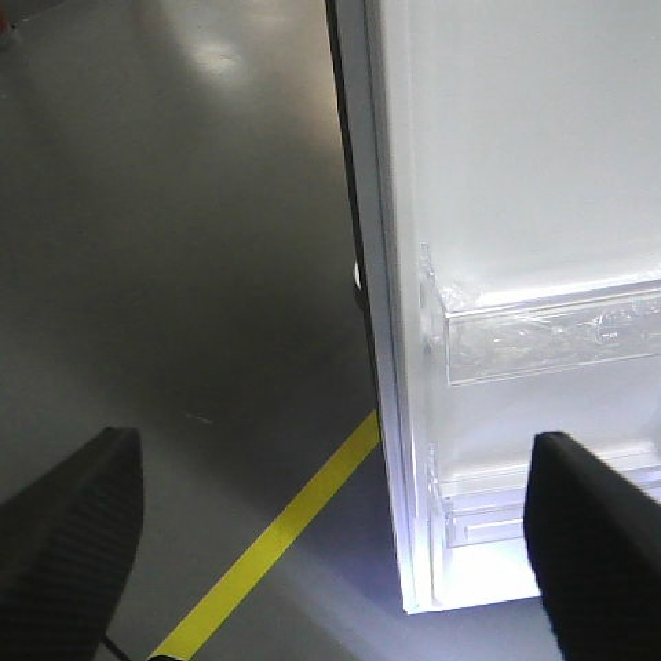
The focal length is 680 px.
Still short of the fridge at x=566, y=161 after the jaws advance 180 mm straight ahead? yes
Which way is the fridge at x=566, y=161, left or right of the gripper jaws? For alignment with the fridge at x=566, y=161, the direction of travel is right.
